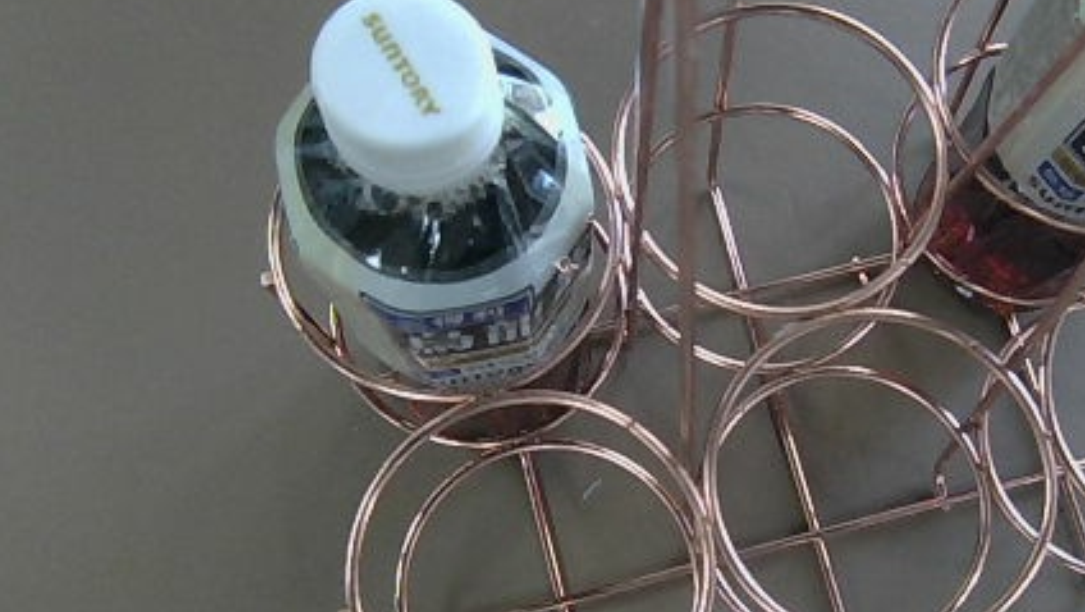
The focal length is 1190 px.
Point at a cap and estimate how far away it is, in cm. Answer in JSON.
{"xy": [403, 67], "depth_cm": 19.4}
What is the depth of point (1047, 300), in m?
0.379
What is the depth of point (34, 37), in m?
0.419
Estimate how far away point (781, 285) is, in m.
0.416
